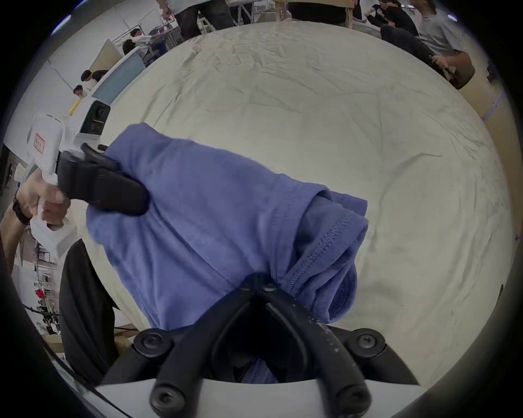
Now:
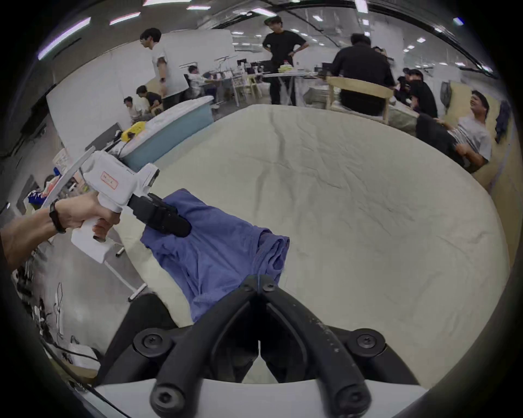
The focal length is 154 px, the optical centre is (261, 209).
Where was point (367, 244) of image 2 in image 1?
[263, 102]
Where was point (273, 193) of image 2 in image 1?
[163, 95]
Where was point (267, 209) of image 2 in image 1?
[152, 112]
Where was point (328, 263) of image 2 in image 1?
[193, 137]
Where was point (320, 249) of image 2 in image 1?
[188, 126]
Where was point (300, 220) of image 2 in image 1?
[177, 106]
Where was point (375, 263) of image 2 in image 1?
[276, 122]
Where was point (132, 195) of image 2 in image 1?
moved
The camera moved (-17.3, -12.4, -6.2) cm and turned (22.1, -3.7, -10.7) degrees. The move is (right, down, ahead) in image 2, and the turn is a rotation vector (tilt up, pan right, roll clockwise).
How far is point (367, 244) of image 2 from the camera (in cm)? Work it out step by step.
In image 1: (263, 102)
Lens distortion: too large to triangulate
Depth by eye ≈ 24.9 cm
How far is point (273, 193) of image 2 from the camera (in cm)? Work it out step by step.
In image 1: (163, 95)
Lens distortion: too large to triangulate
Depth by eye ≈ 36.8 cm
